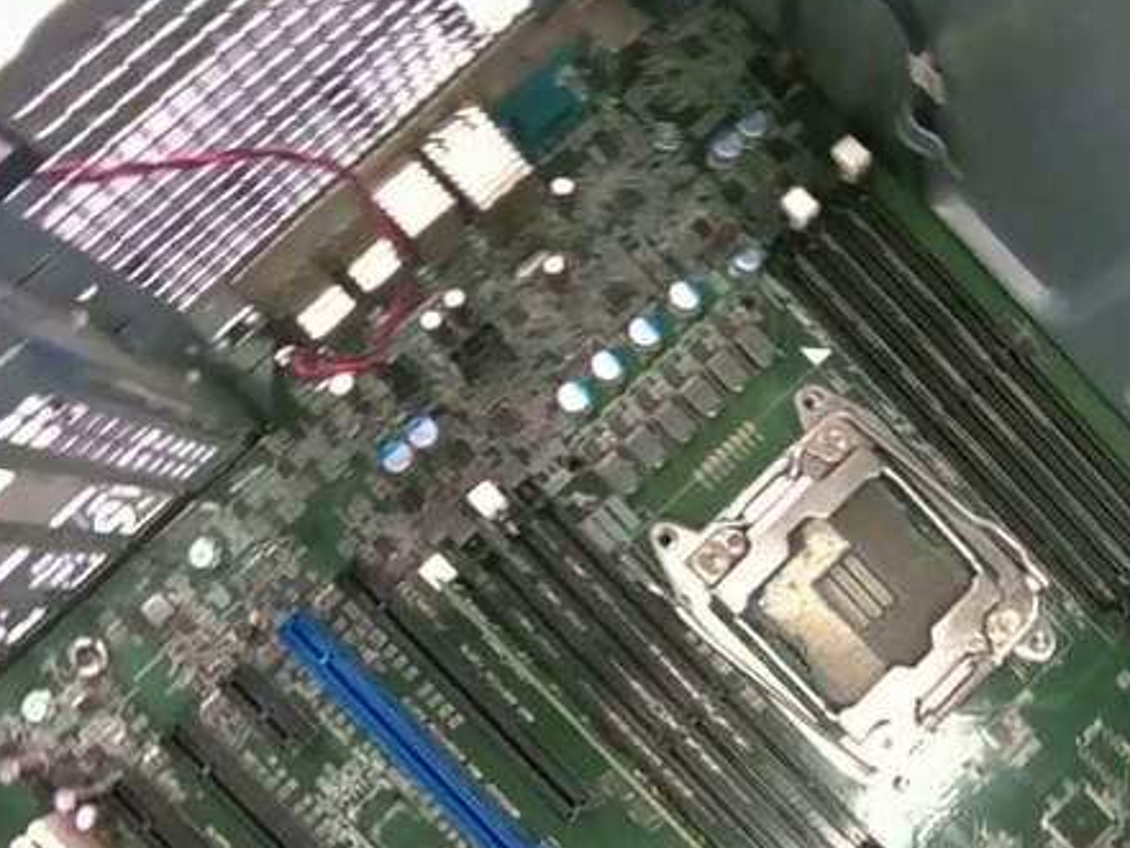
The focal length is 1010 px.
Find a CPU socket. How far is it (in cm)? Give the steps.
Position in the image: (844, 580)
Edge pixels: (753, 481), (967, 695)
Apparent size = sqrt((967 - 753)**2 + (695 - 481)**2) = 303 px
Actual size ~ 8.5 cm
Distance = focal length * actual size / apparent size = 1010 * 8.5 / 303 = 28.3 cm
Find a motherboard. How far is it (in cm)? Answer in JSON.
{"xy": [718, 559], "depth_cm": 27.8}
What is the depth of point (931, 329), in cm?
28.5
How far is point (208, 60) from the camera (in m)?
0.18
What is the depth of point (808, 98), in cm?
29.0
